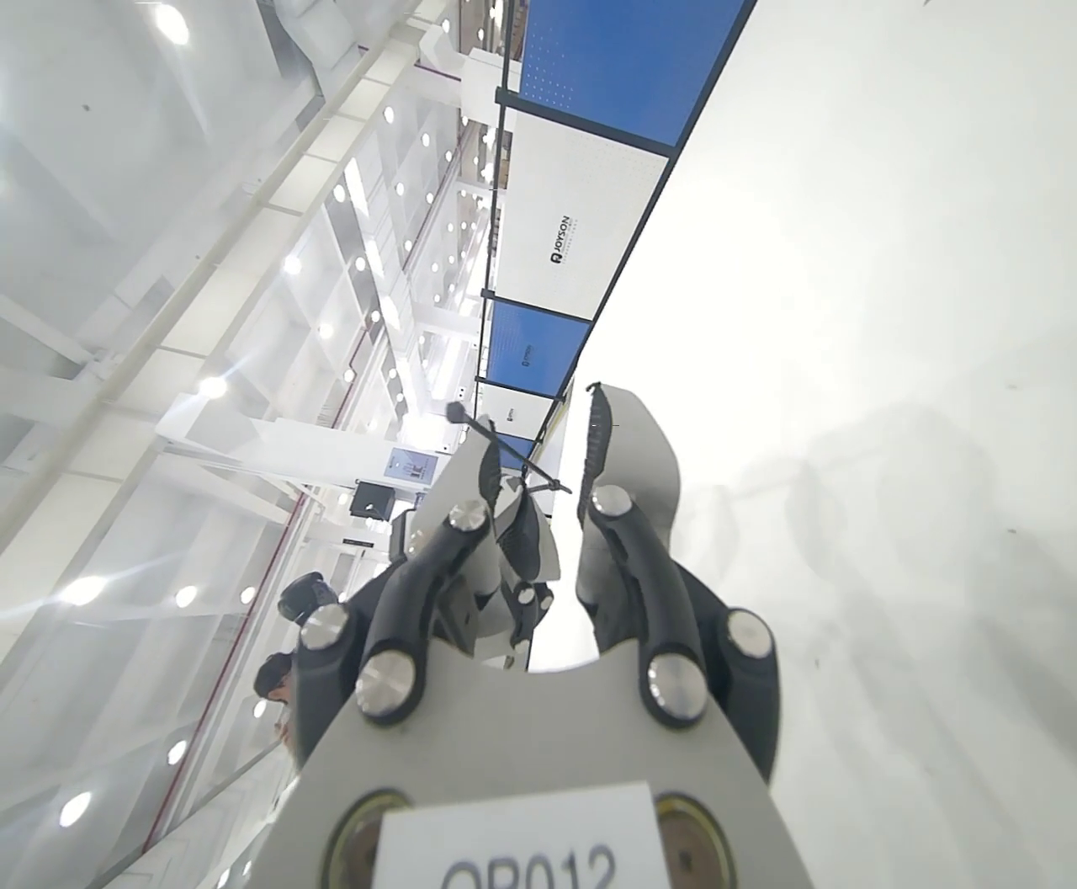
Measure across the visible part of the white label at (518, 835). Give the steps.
Physical size ≈ 3.3 cm
Endpoints: (380, 835), (659, 835)
Apparent size = 659 - 380 = 279 px
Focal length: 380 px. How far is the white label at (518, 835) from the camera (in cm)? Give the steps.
Distance from the camera = focal length · physical size / apparent size = 380 · 3.3 / 279 = 4.5 cm
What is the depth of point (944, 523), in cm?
9.7
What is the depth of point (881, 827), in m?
0.094
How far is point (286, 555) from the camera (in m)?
4.495
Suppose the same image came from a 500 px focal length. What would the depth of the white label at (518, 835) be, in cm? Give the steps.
Distance from the camera = focal length · physical size / apparent size = 500 · 3.3 / 279 = 5.9 cm
